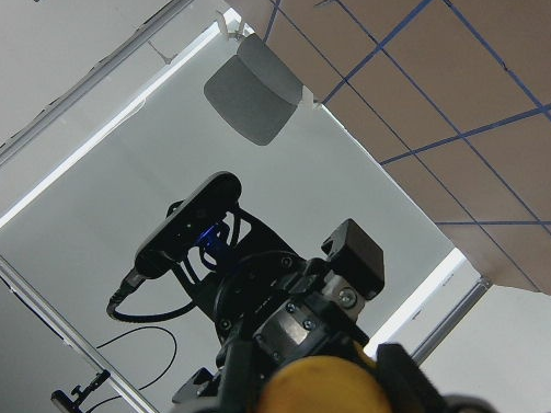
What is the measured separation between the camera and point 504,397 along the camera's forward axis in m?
2.72

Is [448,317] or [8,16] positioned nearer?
[448,317]

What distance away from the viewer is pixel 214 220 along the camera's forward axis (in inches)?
13.19

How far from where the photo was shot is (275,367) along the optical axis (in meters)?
0.24

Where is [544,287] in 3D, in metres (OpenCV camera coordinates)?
(0.672, 0.202, 1.257)

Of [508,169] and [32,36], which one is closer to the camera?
[508,169]

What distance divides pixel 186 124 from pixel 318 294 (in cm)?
228.1

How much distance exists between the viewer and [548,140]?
804 millimetres

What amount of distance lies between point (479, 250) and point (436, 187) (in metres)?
0.26

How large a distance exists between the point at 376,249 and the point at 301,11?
967mm

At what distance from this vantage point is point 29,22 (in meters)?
2.39

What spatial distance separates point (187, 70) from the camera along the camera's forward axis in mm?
2413

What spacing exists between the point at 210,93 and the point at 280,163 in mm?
503

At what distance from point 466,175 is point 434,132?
133 millimetres

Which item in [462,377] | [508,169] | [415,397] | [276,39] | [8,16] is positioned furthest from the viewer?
[462,377]

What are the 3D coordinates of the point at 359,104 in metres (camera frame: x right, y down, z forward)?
(0.213, -0.257, 1.266)

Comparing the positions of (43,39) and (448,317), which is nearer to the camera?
(448,317)

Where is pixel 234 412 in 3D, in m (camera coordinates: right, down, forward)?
(-0.009, 0.048, 0.120)

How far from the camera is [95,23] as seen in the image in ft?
8.02

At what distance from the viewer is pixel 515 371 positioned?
271.8 cm

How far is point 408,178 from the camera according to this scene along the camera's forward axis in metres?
1.39

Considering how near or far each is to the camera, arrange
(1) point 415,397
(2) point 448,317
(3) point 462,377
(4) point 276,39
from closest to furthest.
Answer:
(1) point 415,397 → (4) point 276,39 → (2) point 448,317 → (3) point 462,377

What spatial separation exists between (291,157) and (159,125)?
658mm
